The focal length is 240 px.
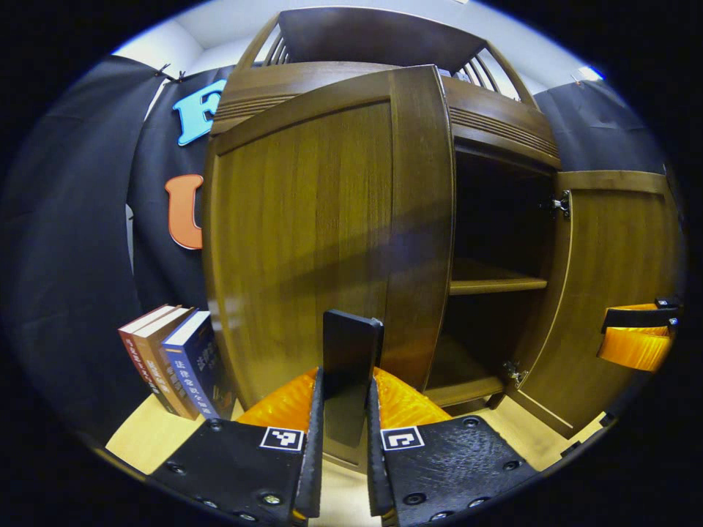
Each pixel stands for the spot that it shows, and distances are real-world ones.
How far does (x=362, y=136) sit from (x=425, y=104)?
50mm

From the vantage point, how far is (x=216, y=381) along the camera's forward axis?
1.160ft

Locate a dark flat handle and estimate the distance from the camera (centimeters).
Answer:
[350, 351], 10.9 centimeters

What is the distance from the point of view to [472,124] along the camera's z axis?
0.230 m

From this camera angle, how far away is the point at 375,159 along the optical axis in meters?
0.131

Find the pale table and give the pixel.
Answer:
[145, 439]

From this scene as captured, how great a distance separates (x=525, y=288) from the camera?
11.59 inches

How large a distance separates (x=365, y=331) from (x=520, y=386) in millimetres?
493

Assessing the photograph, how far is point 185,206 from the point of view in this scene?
607 mm

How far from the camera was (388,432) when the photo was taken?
6.1cm

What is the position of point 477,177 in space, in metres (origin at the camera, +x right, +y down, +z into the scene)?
(0.236, -0.183, 0.365)

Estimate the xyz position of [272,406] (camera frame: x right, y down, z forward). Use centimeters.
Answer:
(-3.5, 7.3, 8.2)

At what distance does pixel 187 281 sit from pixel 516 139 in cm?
94.9

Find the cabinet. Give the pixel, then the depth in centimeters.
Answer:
(504, 132), 23.3 centimeters

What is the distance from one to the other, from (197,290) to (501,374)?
3.075ft

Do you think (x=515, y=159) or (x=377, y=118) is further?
(x=515, y=159)

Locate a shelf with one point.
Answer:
[496, 284]

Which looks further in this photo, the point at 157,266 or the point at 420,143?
the point at 157,266

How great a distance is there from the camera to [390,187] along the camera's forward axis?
0.131m

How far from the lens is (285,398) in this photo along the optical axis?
9.0cm

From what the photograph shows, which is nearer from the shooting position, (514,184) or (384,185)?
(384,185)
